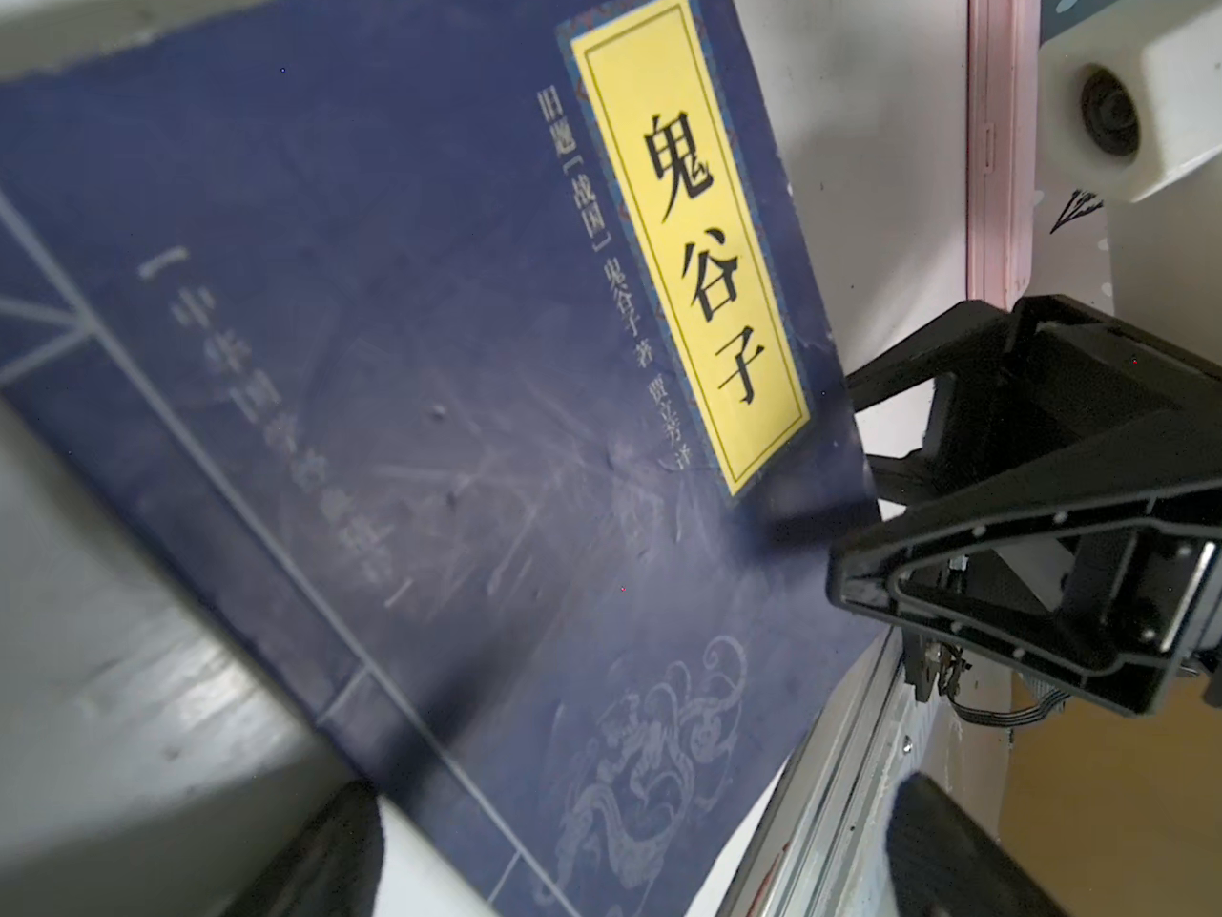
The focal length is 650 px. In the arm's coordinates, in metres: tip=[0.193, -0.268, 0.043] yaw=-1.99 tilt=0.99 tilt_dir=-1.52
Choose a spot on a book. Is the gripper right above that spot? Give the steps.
Book: pixel (369, 262)
Where the gripper would land: (511, 756)
Error right in the image ≈ -0.025 m
Error up in the image ≈ 0.072 m
Image right, in the arm's axes = (cos(yaw), sin(yaw)) = (cos(-1.99), sin(-1.99)) = (-0.407, -0.913)
Image up, in the arm's axes = (-sin(yaw), cos(yaw)) = (0.913, -0.407)
Move = error right × image right + error up × image up = -0.025 × (-0.407, -0.913) + 0.072 × (0.913, -0.407) = (0.076, -0.006) m
Target = tip + move = (0.193, -0.268) + (0.076, -0.006) = (0.269, -0.274) m
Distance to move = √(0.076² + (-0.006)²) = 0.076 m
Lined up (within 0.02 m)? 0.076 ≥ 0.02, so no
